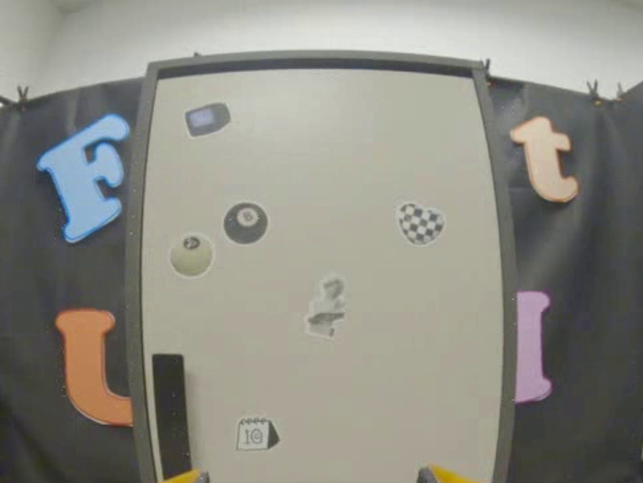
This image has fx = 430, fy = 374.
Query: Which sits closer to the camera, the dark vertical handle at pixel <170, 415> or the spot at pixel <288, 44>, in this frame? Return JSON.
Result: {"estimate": "dark vertical handle at pixel <170, 415>"}
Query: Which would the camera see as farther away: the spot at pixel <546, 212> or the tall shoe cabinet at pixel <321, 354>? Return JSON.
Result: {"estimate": "spot at pixel <546, 212>"}
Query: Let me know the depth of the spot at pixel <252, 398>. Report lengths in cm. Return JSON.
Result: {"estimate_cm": 39.4}
